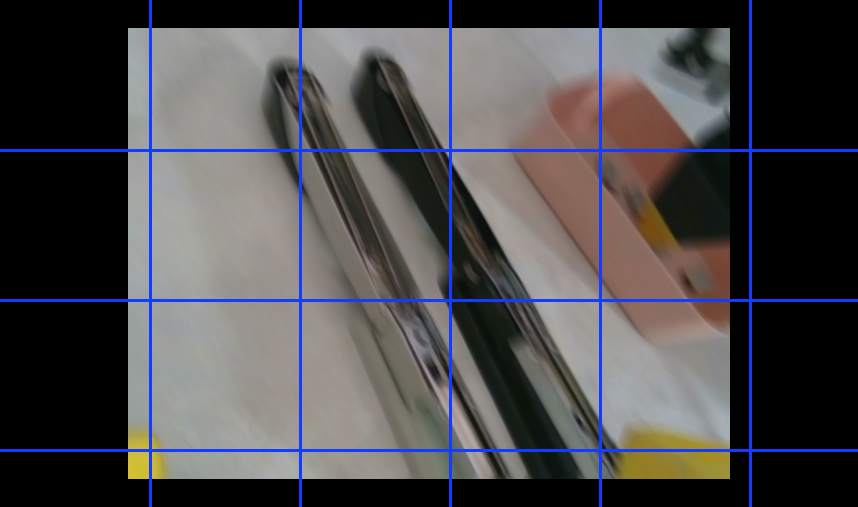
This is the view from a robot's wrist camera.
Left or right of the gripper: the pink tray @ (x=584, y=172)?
right
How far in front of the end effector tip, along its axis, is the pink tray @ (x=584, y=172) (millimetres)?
212 millimetres
